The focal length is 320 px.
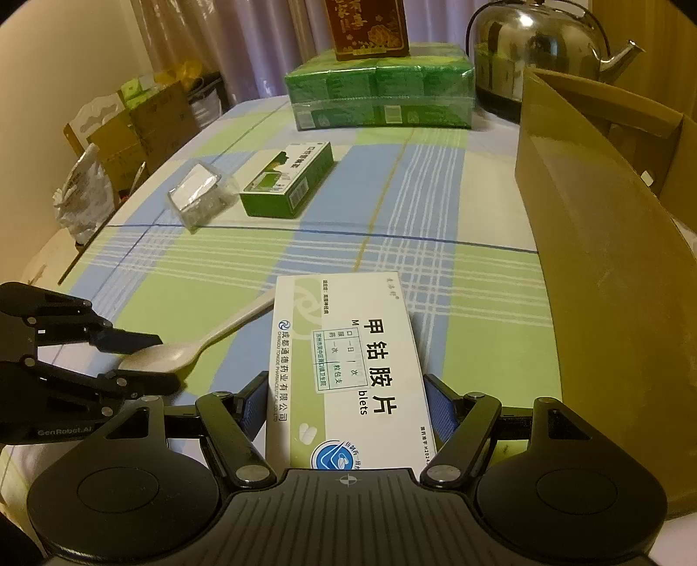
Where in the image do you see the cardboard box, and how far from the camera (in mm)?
(610, 243), 110 mm

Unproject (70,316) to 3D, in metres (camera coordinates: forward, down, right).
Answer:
(0.165, 0.011, -0.192)

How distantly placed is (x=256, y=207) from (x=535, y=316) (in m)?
0.270

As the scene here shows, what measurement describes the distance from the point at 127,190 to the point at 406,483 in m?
1.334

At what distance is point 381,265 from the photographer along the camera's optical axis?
9.91 inches

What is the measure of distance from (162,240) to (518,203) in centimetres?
38.8

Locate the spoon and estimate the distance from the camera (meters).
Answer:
[196,343], 0.226 meters

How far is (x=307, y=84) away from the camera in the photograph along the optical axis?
385 mm

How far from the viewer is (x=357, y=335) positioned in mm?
146

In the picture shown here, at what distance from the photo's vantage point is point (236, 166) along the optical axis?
41.2 cm

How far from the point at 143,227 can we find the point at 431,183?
0.359m

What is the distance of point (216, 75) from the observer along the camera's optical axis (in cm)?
122.9

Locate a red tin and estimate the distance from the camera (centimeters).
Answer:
(370, 26), 33.7 centimeters

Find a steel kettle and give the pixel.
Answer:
(544, 47)

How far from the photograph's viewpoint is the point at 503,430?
81 millimetres

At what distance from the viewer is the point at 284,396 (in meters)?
0.126

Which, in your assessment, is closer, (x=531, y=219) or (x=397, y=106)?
(x=531, y=219)

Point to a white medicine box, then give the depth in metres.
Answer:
(348, 370), 0.134 metres

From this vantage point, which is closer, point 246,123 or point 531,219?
point 531,219

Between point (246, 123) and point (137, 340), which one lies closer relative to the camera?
point (137, 340)

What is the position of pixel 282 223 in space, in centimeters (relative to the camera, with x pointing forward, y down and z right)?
(30.9, -7.6, -6.4)

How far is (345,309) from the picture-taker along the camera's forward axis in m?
0.155
